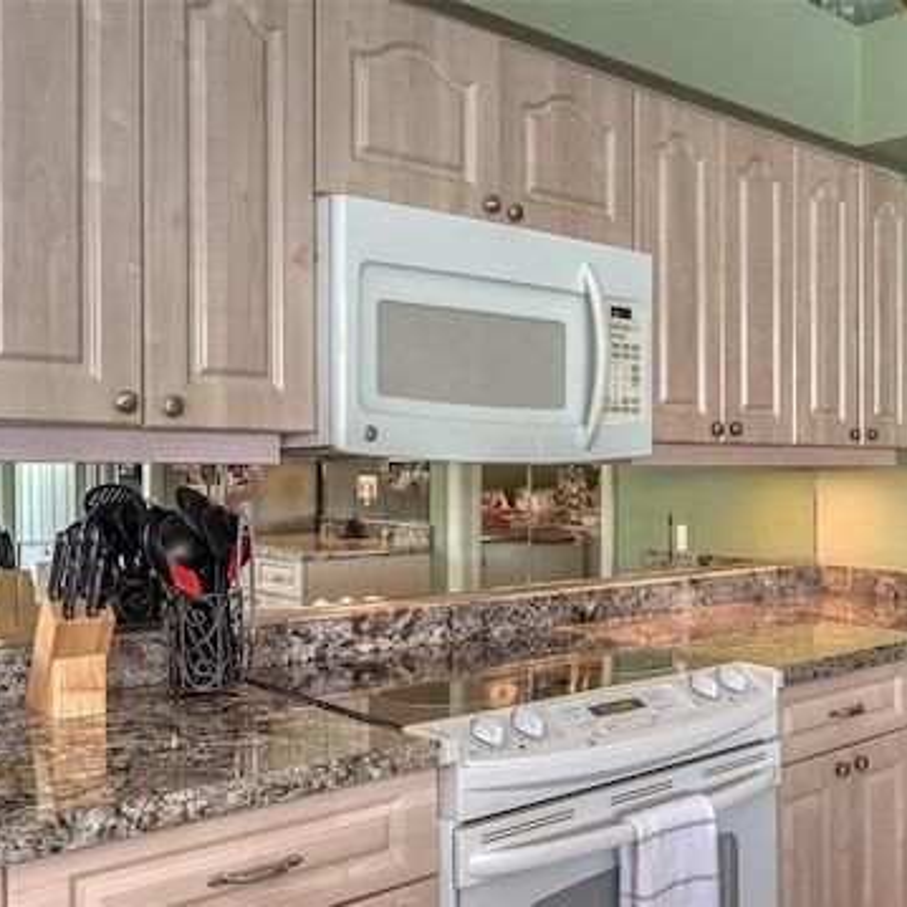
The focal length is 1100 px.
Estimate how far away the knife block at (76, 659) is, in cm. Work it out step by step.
Edge pixels: (59, 603), (47, 718)
Actual size ≈ 17.4 cm
Size in the image = √((59 − 47)² + (718 − 603)²) = 116 px
Distance from the camera = focal length × actual size ÷ size in the image = 1100 × 17.4 ÷ 116 = 165.0 cm
